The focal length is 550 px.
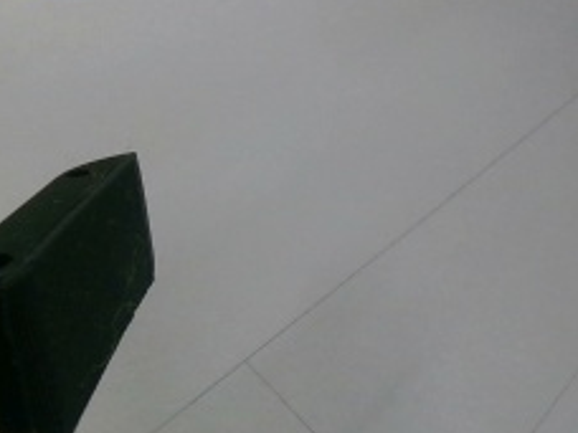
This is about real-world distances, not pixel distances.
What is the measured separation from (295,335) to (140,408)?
0.196 ft

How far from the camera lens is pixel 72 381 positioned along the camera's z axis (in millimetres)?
76

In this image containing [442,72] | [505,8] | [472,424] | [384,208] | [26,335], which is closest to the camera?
[26,335]

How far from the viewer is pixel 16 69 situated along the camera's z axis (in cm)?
31.6

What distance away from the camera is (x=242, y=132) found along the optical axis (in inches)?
11.30

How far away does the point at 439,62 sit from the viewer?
341mm

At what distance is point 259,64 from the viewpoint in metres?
0.33

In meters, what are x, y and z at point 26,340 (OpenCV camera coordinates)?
(-0.031, 0.015, 0.069)

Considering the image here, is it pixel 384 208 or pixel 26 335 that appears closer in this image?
pixel 26 335

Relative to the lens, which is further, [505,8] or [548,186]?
[505,8]

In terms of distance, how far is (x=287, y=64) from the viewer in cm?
33.0

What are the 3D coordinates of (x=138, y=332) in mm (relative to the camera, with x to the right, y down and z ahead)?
(-55, 43, 209)

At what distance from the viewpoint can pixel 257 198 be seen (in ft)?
0.84

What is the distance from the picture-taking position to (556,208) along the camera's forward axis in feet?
0.86

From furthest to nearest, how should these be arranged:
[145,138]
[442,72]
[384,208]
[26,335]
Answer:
[442,72] > [145,138] > [384,208] > [26,335]

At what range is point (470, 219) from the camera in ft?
0.84

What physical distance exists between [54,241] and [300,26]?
1.034ft

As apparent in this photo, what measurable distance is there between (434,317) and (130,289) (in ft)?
0.51

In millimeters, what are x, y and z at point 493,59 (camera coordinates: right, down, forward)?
(133, -102, 347)

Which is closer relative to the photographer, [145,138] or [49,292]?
[49,292]

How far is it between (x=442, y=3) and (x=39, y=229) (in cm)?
38.1

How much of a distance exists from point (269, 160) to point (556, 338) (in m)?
0.15

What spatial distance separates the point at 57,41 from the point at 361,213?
21.0 centimetres
